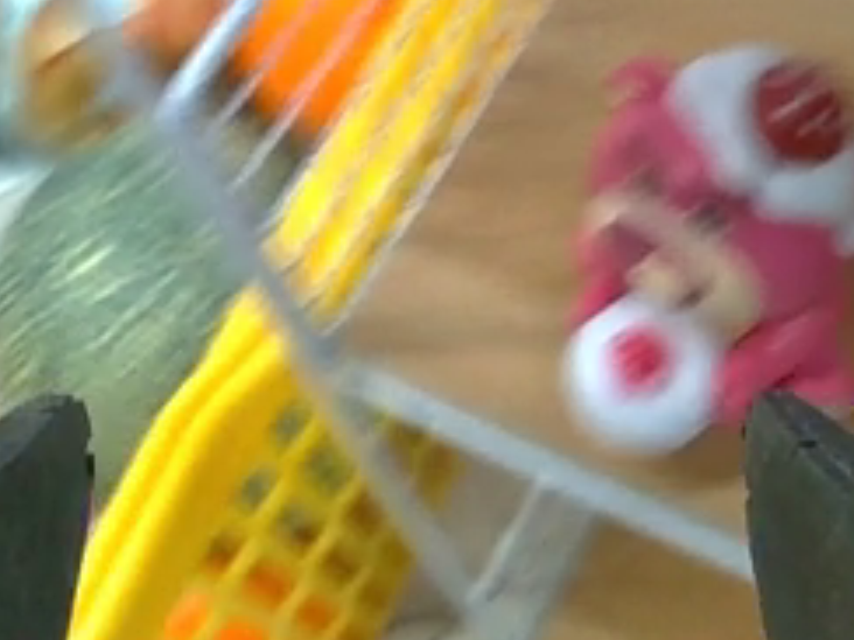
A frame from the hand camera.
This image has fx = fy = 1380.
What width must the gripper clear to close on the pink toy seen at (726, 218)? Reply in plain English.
A gripper closing on the pink toy seen at (726, 218) needs an opening of about 3.6 cm.
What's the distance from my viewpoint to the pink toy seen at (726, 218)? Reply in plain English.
From where the picture was taken, the pink toy seen at (726, 218) is about 17.2 cm away.
